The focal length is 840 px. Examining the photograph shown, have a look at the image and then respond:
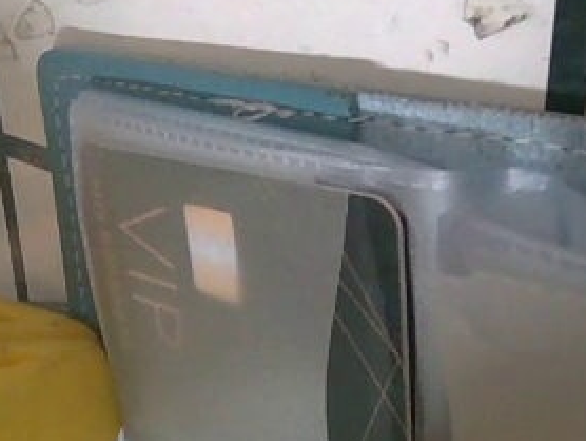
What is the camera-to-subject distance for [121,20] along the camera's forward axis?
0.368ft

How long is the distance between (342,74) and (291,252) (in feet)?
0.064

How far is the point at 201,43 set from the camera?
103mm

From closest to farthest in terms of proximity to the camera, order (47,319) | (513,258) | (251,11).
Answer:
(513,258)
(251,11)
(47,319)

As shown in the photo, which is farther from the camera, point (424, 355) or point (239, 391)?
point (239, 391)

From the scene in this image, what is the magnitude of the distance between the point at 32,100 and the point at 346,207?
7.0cm

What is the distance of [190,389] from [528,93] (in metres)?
0.061

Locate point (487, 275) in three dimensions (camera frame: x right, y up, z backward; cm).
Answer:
(1.8, -0.5, -7.5)

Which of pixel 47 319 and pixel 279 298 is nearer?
pixel 279 298

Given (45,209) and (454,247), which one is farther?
(45,209)

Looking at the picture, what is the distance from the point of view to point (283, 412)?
0.320ft

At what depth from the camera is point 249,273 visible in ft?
0.312

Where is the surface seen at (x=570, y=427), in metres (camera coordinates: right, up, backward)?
(0.025, -0.019, -0.073)

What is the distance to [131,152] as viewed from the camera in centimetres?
10.5

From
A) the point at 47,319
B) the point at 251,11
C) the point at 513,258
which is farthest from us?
the point at 47,319

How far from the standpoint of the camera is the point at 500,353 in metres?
0.076

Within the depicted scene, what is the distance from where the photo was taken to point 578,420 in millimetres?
72

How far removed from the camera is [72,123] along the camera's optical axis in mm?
114

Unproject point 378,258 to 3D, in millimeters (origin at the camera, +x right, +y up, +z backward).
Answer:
(8, -4, -81)

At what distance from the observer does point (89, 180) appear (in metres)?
0.113

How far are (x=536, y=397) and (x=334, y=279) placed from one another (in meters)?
0.024
